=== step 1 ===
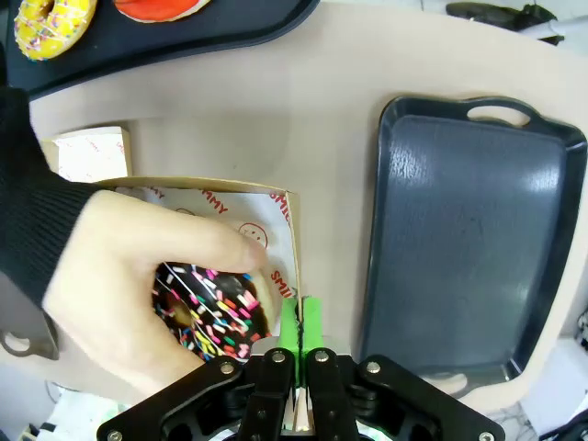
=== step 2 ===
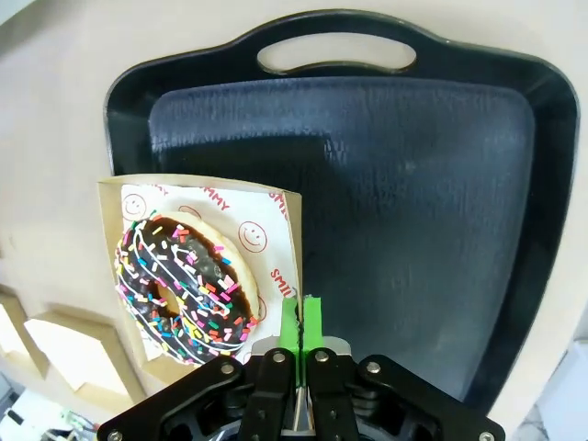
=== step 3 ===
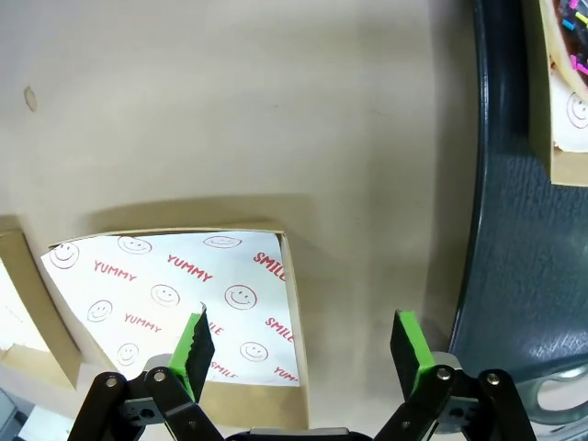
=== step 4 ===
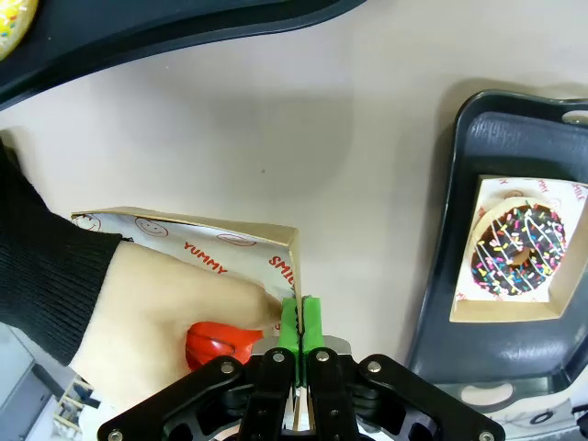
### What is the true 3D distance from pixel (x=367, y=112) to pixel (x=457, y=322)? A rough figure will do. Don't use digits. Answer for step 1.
Two hundred ninety-six millimetres

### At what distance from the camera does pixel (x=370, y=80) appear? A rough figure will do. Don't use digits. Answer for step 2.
One hundred seventy-one millimetres

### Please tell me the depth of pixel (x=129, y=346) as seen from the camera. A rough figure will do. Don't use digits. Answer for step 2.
Three hundred one millimetres

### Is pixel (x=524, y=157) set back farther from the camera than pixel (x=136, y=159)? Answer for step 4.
No

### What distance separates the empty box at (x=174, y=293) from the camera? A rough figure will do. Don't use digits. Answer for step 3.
One hundred seventy-eight millimetres

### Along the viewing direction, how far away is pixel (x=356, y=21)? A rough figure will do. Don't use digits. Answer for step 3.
One hundred twelve millimetres

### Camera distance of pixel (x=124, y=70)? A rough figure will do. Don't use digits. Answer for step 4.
Two hundred forty-two millimetres

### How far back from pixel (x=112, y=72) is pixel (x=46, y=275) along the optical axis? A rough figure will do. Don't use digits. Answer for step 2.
Ninety-eight millimetres

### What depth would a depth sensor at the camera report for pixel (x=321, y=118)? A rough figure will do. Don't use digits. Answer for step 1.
Three hundred twenty-two millimetres

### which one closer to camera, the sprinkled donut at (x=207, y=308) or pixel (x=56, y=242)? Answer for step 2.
The sprinkled donut at (x=207, y=308)

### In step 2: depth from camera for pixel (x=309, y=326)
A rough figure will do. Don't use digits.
One hundred twenty-seven millimetres

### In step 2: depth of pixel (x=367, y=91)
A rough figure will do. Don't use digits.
One hundred seventy-three millimetres

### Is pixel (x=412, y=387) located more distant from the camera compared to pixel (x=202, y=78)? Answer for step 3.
No

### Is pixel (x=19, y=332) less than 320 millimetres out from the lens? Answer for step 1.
No

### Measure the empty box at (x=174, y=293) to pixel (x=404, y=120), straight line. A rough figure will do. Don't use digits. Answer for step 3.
One hundred forty-nine millimetres

